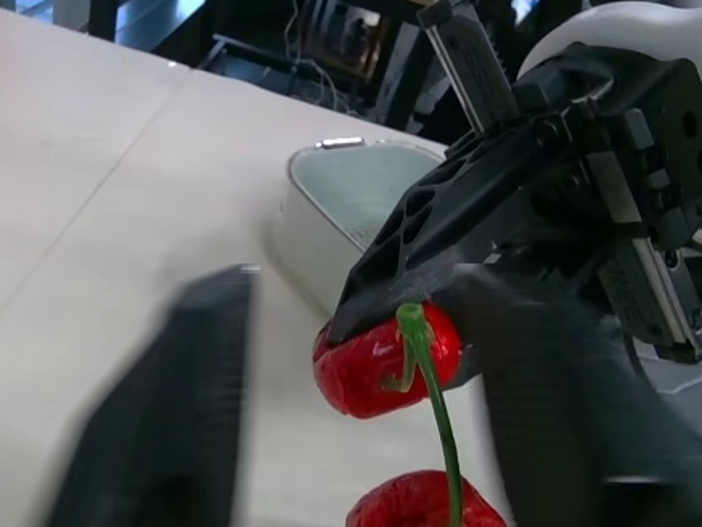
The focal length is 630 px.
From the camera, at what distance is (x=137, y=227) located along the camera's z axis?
0.44 m

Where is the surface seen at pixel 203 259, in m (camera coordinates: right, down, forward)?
(-0.102, -0.003, 0.431)

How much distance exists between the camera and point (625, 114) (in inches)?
5.20

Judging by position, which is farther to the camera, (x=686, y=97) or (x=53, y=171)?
(x=53, y=171)

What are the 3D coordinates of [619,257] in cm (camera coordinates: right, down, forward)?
(6.2, -0.1, 15.1)

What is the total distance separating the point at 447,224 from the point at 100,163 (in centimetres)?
42.1

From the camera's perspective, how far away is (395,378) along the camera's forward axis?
0.353 ft

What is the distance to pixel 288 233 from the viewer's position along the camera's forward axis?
423mm

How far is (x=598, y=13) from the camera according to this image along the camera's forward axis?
0.16m

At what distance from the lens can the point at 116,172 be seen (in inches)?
18.83

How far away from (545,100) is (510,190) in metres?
0.02

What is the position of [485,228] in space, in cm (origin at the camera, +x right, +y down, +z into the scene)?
(2.7, -0.7, 13.2)

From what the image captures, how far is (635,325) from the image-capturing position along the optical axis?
6.38 inches

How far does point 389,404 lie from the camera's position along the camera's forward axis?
0.11 m

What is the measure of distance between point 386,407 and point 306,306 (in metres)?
0.32

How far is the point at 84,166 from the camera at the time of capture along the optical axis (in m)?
0.47

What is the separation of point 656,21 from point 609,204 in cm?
4.3

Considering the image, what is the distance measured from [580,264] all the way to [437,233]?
0.04 meters

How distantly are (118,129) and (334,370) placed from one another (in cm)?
48.1
